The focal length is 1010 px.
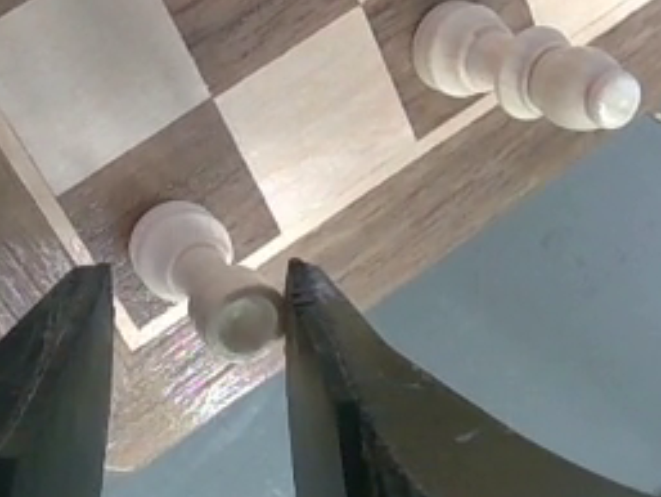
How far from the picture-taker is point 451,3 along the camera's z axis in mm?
179

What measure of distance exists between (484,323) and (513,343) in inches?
0.46

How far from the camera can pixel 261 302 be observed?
14.5 cm

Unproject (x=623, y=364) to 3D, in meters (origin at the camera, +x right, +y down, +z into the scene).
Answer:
(0.076, 0.030, 0.280)

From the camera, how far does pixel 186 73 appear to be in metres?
0.161

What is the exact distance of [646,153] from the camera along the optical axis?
0.836 feet

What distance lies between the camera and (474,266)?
24.2 cm

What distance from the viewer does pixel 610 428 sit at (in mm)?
287

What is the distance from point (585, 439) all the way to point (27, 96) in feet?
0.625

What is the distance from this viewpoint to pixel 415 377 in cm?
10.2

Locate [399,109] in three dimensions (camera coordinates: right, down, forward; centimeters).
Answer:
(1.2, -2.5, 18.4)

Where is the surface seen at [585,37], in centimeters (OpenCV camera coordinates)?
(4.8, -4.1, 19.8)

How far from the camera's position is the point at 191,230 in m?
0.164

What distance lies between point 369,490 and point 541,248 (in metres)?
0.185

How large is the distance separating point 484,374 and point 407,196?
0.258ft

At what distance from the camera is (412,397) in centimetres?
9.6

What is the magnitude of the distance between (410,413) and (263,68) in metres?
0.089
